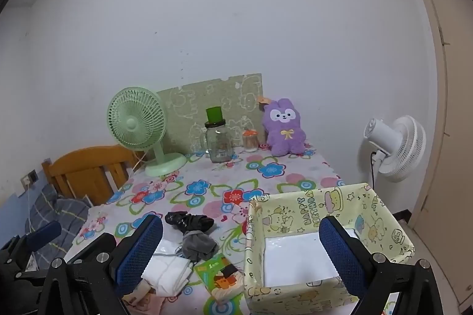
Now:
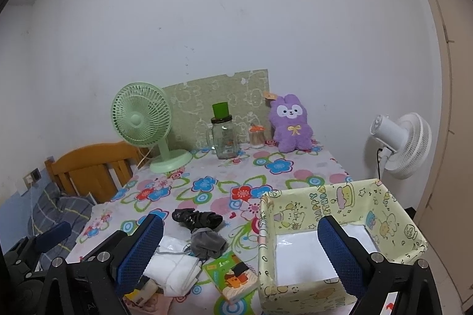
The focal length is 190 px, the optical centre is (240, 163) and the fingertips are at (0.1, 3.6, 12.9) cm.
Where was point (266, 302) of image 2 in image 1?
[250, 303]
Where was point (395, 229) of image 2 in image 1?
[383, 234]
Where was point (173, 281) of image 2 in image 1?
[165, 281]
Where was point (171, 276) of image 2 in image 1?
[163, 277]
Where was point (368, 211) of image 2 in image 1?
[358, 215]
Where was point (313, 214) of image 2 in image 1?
[301, 218]
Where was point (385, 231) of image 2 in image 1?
[374, 235]
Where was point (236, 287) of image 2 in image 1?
[225, 288]
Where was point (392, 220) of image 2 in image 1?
[379, 225]
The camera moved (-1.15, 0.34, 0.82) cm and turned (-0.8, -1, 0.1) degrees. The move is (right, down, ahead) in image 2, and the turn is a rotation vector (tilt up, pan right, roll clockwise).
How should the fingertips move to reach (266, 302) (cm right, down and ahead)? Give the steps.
Match in image 1: (250, 303)
Lens distortion: too large to triangulate
Depth ~ 13.7 cm
Right of the camera ~ 2.3 cm
Down from the camera ~ 12.7 cm
Offset = (right, down, depth) - fingertips = (2.3, 12.7, 13.7) - (0.1, 3.6, 12.9) = (2.2, 9.1, 0.8) cm
Would closing now pinch that exact spot? no
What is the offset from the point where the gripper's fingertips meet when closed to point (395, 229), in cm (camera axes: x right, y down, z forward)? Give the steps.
Match in image 1: (383, 234)
Lens distortion: too large to triangulate
Depth ~ 17.9 cm
Right of the camera ~ 20.8 cm
Down from the camera ~ 9.0 cm
Offset = (right, down, depth) - fingertips = (20.8, 9.0, 17.9) - (0.1, 3.6, 12.9) = (20.7, 5.4, 5.0) cm
Would closing now pinch that exact spot? no
